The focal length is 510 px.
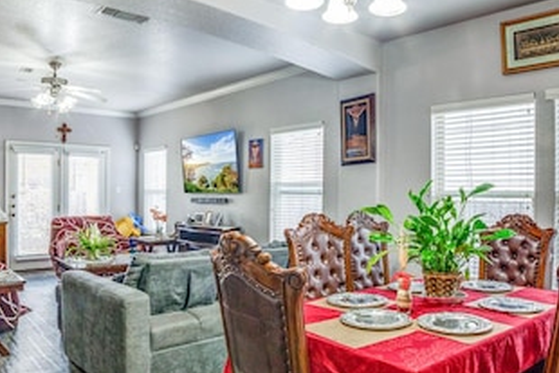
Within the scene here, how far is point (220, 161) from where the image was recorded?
275 inches

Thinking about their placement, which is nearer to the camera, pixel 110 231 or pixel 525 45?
pixel 525 45

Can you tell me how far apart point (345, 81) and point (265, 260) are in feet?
12.5

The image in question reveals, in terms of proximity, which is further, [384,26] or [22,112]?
[22,112]

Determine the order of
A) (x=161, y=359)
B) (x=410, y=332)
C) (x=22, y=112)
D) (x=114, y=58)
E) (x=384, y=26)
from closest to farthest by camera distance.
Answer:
(x=410, y=332) → (x=161, y=359) → (x=384, y=26) → (x=114, y=58) → (x=22, y=112)

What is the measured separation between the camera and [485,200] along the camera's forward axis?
398 centimetres

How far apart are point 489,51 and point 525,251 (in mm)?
1637

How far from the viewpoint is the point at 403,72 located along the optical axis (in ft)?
14.9

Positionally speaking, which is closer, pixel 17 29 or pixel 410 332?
pixel 410 332

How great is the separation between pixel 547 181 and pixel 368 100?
1.79 metres

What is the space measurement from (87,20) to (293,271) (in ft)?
12.0

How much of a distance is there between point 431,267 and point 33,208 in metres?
7.64

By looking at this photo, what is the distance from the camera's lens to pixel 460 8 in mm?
3804

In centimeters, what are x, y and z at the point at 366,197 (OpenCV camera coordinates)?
(85, 11, 484)

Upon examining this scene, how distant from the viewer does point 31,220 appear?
8416mm

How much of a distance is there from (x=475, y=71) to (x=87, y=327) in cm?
351

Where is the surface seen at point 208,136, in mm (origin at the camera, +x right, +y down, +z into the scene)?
(-984, -702, 7228)

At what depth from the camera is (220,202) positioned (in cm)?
715

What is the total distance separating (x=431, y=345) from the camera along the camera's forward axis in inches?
71.3

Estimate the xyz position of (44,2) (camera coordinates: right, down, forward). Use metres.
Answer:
(-1.76, -1.38, 3.96)

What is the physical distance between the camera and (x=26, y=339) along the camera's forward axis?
458cm

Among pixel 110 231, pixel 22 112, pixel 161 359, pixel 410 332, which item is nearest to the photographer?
pixel 410 332

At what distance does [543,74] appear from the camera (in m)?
3.65
